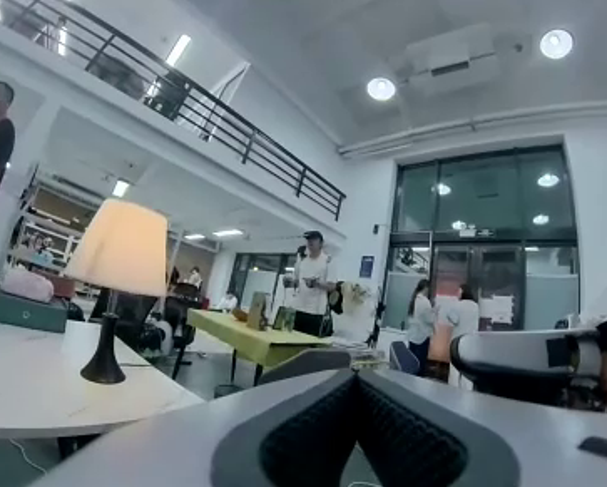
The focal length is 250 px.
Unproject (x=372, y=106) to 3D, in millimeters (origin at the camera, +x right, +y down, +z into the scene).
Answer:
(1509, -3246, 5377)

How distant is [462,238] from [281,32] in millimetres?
5271

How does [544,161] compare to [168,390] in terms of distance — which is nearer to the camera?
[168,390]

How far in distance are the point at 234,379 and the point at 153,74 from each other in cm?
404.7

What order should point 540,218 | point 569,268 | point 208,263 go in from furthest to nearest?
point 208,263
point 540,218
point 569,268

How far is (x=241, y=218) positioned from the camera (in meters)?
5.313

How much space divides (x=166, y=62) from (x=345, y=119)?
4123mm

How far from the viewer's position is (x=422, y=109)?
4670 millimetres

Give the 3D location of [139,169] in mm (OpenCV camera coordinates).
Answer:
(-2884, -1264, 4116)

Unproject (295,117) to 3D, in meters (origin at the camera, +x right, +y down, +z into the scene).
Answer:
(-0.235, -2.620, 5.056)

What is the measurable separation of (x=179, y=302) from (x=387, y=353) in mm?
3373

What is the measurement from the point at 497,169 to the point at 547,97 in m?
1.751

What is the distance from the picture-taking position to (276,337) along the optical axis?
170.7 cm

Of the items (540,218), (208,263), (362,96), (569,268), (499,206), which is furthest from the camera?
(208,263)

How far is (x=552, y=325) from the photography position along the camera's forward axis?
265.4 cm

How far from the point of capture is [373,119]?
580.0cm

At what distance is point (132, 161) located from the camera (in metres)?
3.800

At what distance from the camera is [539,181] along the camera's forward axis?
3335mm

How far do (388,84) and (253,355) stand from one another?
15.163ft

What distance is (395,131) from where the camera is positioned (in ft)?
17.238

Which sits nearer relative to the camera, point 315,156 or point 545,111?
point 545,111

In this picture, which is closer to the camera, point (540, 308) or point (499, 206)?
point (540, 308)

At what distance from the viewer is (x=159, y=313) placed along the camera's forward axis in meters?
2.941
